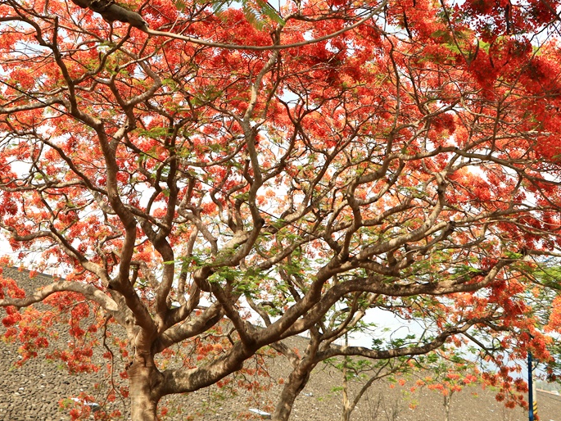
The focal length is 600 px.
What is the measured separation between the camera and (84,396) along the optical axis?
43.3 ft

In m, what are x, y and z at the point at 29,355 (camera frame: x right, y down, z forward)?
(-4.98, 2.86, 11.59)

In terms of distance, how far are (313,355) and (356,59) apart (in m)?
7.40

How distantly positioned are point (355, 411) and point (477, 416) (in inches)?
502

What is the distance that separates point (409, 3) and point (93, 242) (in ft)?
26.2

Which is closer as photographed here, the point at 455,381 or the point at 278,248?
the point at 278,248

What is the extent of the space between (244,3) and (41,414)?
1473 centimetres

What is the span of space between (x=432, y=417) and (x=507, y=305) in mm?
25992

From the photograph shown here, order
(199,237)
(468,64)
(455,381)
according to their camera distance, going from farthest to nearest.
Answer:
(455,381), (199,237), (468,64)

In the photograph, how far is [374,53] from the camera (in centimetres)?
834

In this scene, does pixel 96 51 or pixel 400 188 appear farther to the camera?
pixel 400 188

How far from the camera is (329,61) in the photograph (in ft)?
25.5

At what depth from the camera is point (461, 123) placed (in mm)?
9098

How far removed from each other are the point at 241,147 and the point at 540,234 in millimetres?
4762

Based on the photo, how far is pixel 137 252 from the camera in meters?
13.0

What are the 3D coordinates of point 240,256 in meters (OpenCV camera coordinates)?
(-0.54, 0.62, 8.00)

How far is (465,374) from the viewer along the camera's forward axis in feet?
79.7

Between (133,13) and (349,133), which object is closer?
(133,13)

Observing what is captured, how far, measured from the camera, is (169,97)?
873cm

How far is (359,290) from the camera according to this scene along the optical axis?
8843 mm

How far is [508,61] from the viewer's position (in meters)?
5.77

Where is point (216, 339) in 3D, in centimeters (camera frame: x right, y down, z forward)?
(-160, 321, 1486)

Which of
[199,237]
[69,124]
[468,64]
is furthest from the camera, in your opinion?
[199,237]
